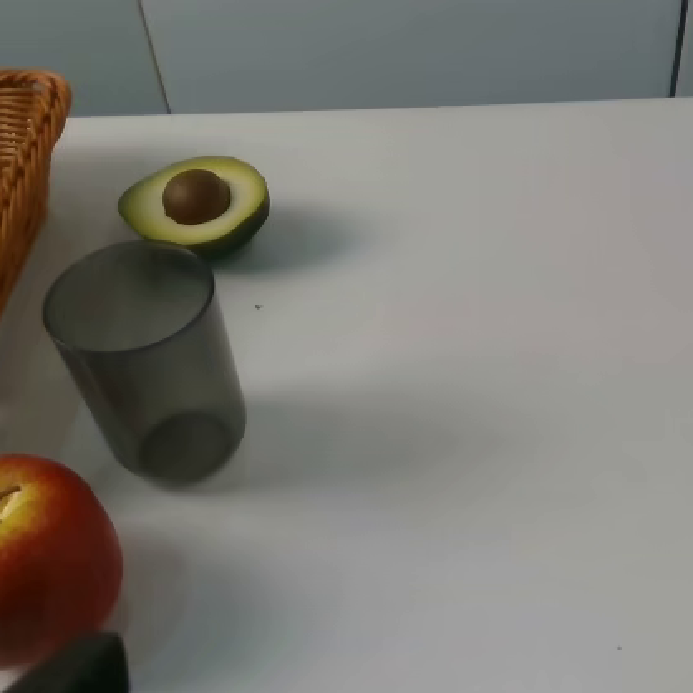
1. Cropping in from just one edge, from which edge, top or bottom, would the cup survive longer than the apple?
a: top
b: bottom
b: bottom
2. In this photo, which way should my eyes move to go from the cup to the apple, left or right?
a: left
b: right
a: left
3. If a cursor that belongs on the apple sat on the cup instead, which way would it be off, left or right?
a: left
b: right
b: right
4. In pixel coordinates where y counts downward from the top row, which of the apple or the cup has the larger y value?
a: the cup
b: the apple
b: the apple
